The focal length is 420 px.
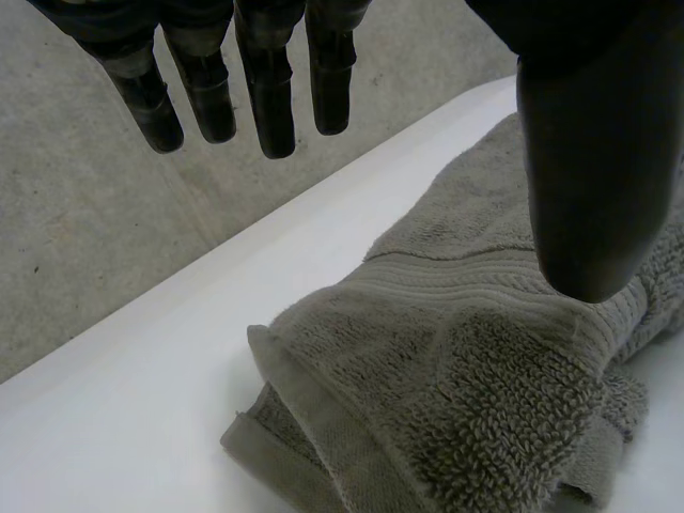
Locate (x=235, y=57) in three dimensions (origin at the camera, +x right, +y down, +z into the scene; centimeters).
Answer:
(-16.3, -30.8, 63.3)

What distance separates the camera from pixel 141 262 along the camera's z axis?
0.60 meters

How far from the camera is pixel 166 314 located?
0.47 meters

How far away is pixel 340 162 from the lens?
29.84 inches

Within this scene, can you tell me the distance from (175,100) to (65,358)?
0.37 meters

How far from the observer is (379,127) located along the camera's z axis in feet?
2.62

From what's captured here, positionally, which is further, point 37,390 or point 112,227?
point 112,227

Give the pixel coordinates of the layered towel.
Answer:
[460,374]

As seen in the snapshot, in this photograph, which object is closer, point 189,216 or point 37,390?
point 37,390

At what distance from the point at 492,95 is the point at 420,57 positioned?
0.575 ft

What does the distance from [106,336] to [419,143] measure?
1.736ft

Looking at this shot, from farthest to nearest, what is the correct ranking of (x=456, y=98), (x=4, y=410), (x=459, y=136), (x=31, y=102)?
(x=456, y=98), (x=459, y=136), (x=31, y=102), (x=4, y=410)

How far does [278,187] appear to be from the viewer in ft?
2.29

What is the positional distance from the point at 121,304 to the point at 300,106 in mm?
418

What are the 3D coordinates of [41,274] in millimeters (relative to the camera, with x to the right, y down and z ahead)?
(-388, 18, 534)

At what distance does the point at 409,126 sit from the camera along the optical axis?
0.83 metres

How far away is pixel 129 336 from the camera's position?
0.46 m

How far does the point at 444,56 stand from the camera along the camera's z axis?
868 mm
